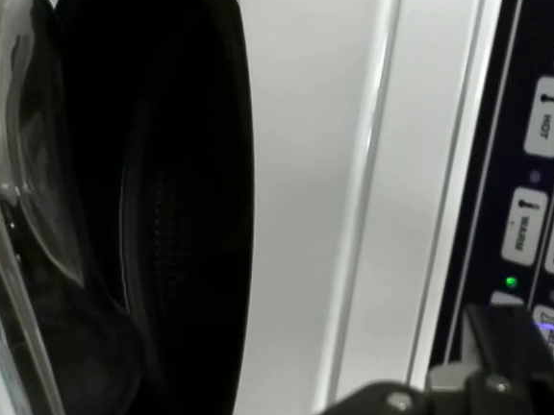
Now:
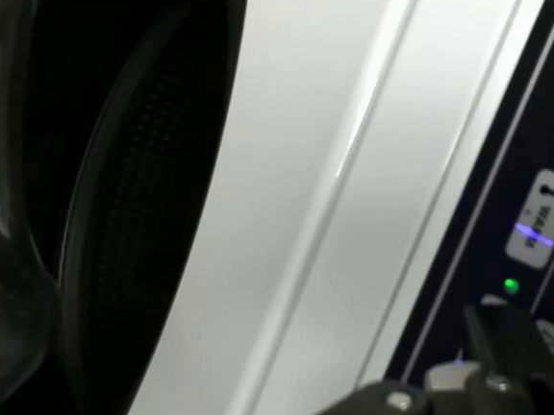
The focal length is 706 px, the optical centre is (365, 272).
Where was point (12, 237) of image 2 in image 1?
[86, 283]
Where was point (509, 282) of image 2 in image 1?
[509, 280]
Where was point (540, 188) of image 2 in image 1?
[518, 203]
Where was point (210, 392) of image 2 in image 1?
[294, 397]
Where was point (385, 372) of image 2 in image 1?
[428, 361]
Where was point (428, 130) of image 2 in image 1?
[422, 164]
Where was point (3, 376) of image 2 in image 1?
[110, 405]
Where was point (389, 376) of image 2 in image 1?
[432, 364]
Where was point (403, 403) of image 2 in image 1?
on the gripper
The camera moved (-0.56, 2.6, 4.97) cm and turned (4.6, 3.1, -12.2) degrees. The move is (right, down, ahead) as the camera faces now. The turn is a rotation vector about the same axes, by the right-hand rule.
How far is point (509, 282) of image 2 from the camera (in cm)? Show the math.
In image 1: (509, 280)
Lens distortion: small
With the camera's turn undone = (509, 280) rotated by (-4.6, -3.1, 12.2) degrees = (460, 362)
Disparity in y = 362 - 282 = 80 px
Pixels from centre = 362 - 272 = 90 px
Depth = (focal length · move down - pixels from centre · move ahead) / disparity = (706 · 2.6 - 90 · 4.97) / 80 = (1835.6 - 447.3) / 80 = 1388.3 / 80 = 17.4 cm
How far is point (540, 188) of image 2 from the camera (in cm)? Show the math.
In image 1: (518, 203)
Lens distortion: small
With the camera's turn undone = (518, 203) rotated by (-4.6, -3.1, 12.2) degrees = (483, 289)
Disparity in y = 289 - 188 = 101 px
Pixels from centre = 289 - 272 = 17 px
Depth = (focal length · move down - pixels from centre · move ahead) / disparity = (706 · 2.6 - 17 · 4.97) / 101 = (1835.6 - 84.49) / 101 = 1751.11 / 101 = 17.3 cm
